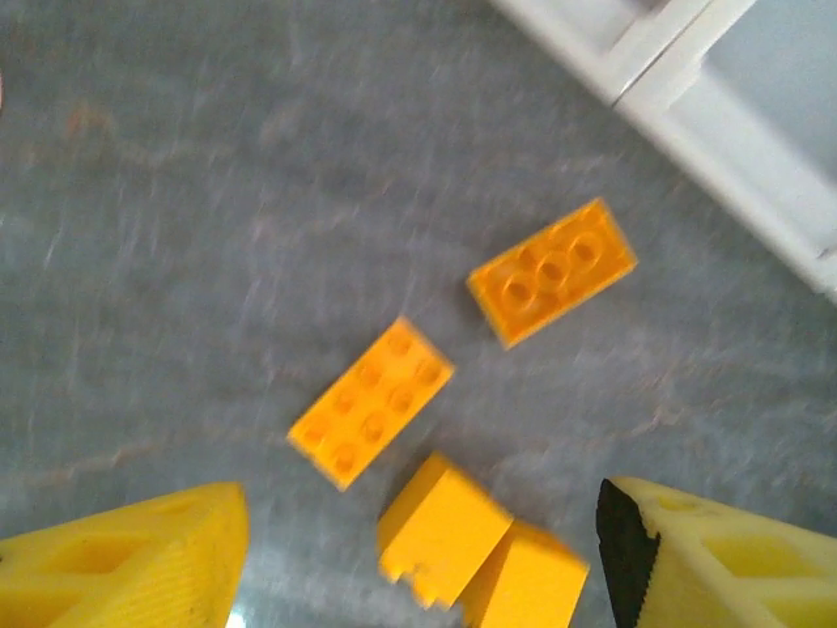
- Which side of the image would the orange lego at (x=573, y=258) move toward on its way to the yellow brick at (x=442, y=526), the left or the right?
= left
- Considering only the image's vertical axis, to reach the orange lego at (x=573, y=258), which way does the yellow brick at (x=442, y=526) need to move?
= up
